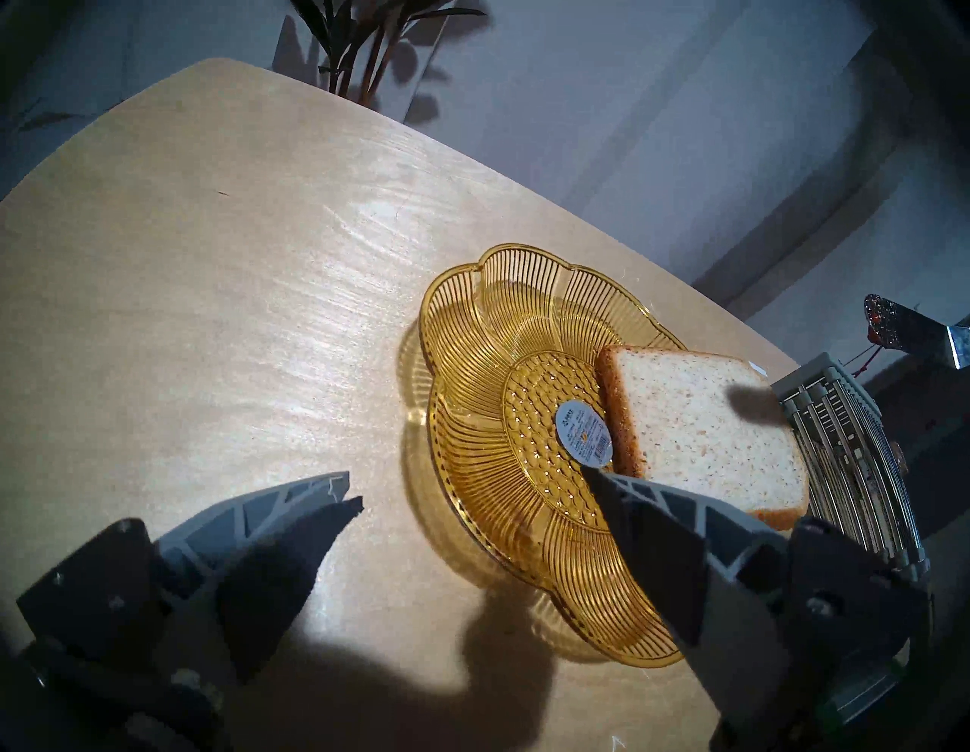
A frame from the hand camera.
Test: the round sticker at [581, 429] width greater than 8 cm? no
